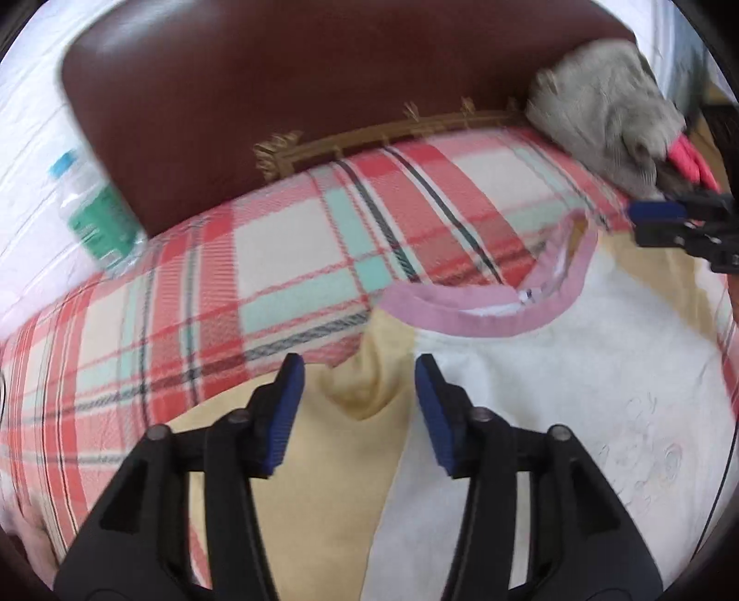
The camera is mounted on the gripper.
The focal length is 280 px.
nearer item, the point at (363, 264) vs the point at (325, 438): point at (325, 438)
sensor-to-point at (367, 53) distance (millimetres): 184
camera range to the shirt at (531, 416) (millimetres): 111
